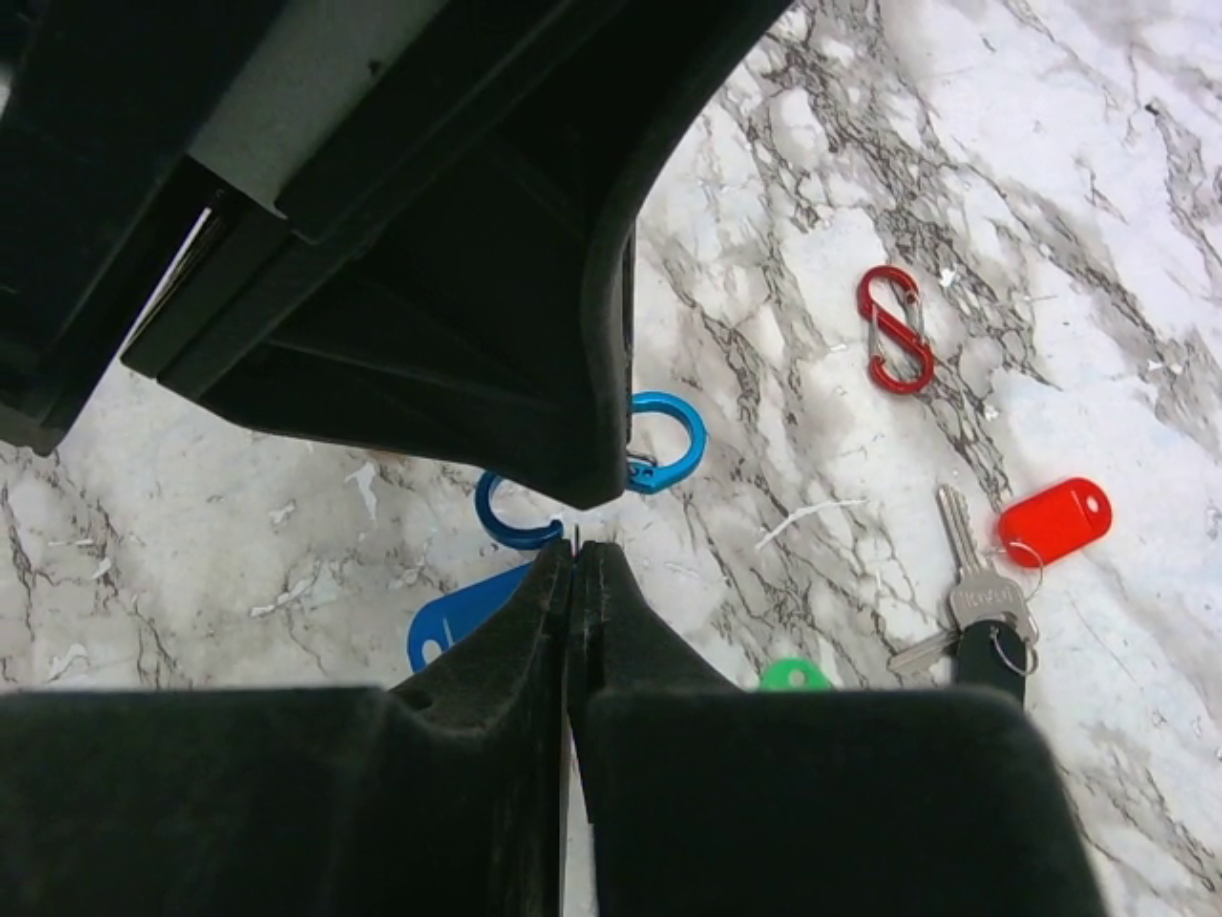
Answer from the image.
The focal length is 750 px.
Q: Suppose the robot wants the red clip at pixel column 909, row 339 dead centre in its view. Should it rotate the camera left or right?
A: right
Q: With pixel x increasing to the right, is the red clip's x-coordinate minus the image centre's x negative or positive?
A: positive
